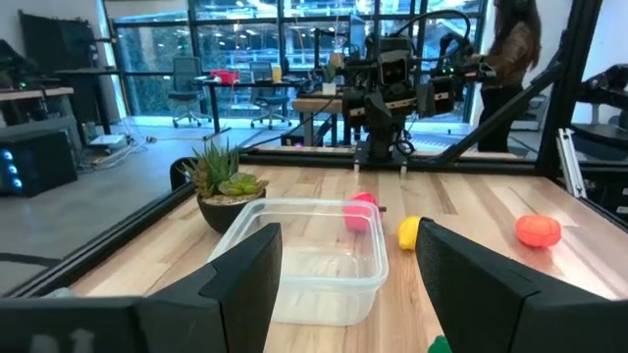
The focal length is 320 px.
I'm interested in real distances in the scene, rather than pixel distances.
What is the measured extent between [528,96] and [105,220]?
8.851 feet

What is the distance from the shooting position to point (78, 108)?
3.576m

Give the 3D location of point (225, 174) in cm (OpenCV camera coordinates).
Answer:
(-14.1, -0.9, 48.6)

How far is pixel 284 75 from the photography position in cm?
395.7

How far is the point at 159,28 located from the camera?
3.951 meters

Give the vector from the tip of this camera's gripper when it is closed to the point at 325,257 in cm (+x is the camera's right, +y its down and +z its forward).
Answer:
(0.1, 8.4, 31.3)

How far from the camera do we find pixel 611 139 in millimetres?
2211

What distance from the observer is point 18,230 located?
2.222 metres

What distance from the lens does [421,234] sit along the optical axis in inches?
3.97

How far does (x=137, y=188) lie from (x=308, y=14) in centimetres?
264.7

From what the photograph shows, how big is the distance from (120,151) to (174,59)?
1352mm

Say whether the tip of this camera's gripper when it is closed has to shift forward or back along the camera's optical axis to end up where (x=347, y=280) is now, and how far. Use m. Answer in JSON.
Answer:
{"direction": "forward", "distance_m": 0.162}

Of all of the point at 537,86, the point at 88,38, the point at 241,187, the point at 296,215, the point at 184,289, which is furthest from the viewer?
the point at 88,38

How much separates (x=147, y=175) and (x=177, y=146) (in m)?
1.030

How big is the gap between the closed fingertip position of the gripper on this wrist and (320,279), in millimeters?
176

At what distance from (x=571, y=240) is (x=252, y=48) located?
4047 mm

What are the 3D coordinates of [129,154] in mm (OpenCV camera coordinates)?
(-2338, -319, 3924)

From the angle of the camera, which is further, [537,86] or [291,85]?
[291,85]

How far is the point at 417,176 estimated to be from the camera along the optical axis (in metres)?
0.710

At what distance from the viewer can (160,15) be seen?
153.61 inches

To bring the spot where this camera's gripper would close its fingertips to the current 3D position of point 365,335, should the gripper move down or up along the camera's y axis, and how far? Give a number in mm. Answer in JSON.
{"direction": "down", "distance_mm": 129}

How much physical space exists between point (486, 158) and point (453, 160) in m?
0.107

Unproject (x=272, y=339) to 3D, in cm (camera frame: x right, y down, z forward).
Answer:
(-4.2, 15.0, 29.7)

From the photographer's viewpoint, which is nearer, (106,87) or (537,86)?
(537,86)

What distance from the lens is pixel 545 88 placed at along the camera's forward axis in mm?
655

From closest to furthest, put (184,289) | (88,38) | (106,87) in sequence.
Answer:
(184,289)
(88,38)
(106,87)

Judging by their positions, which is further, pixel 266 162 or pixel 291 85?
pixel 291 85
